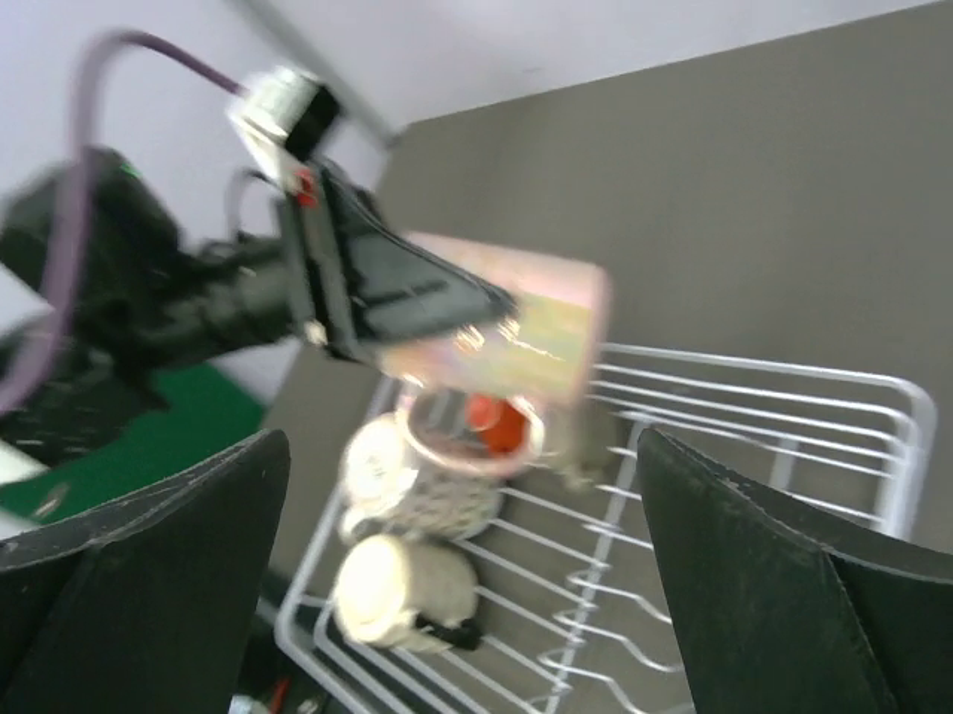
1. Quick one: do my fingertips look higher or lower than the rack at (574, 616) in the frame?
higher
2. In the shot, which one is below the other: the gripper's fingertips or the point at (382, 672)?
the point at (382, 672)
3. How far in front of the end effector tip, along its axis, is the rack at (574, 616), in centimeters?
6 cm
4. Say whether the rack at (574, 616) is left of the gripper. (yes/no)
no
